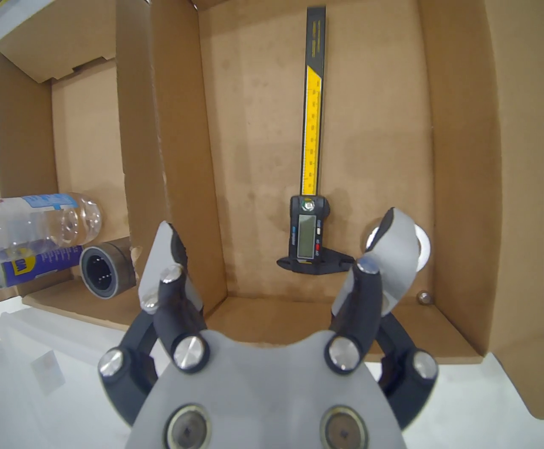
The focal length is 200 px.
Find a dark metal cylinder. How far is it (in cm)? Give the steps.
Location: (99, 270)
Edge pixels: (102, 243), (114, 296)
Size in the image = √((114 - 102)² + (296 - 243)²) = 54 px
Real size ≈ 4.8 cm
Depth = focal length · real size / size in the image = 200 · 4.8 / 54 = 17.8 cm
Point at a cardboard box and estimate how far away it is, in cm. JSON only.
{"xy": [433, 116], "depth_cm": 15.5}
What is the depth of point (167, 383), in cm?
5.1
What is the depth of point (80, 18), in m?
0.170
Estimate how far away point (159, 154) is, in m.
0.151
